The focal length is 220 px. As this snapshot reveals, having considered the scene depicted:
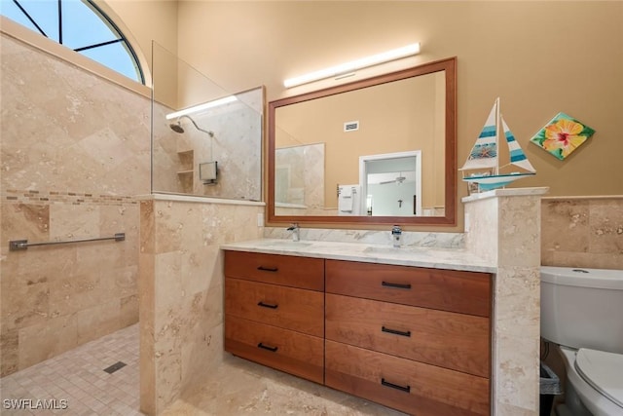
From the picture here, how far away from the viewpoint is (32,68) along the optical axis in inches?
60.3

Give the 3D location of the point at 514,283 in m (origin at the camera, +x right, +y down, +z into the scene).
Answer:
(0.81, 0.30, 0.89)

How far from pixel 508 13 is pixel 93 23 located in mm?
3342

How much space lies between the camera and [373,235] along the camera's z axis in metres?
1.65

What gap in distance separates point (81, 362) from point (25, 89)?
190 cm

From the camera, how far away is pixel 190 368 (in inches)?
53.3

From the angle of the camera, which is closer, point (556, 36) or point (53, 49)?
point (556, 36)

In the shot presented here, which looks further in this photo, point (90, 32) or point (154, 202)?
point (90, 32)

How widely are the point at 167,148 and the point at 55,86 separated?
802 mm

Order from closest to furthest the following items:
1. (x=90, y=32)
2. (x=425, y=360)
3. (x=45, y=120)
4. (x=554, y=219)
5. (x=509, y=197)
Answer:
1. (x=509, y=197)
2. (x=425, y=360)
3. (x=554, y=219)
4. (x=45, y=120)
5. (x=90, y=32)

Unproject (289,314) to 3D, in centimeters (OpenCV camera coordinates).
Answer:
(-13, 64, 134)

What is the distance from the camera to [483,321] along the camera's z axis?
0.95m

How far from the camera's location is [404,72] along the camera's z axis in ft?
5.14

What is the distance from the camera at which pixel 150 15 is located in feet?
7.70

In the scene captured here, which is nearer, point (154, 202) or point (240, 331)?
point (154, 202)

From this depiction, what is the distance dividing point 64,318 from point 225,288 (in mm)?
1274

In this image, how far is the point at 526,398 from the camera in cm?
88

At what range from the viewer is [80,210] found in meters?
1.77

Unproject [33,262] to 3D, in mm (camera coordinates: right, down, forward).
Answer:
(-1919, 376, 1544)

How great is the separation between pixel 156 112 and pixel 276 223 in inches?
56.2

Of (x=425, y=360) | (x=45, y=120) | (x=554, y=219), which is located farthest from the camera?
(x=45, y=120)

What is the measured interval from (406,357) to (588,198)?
1285mm

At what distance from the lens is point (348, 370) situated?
119cm
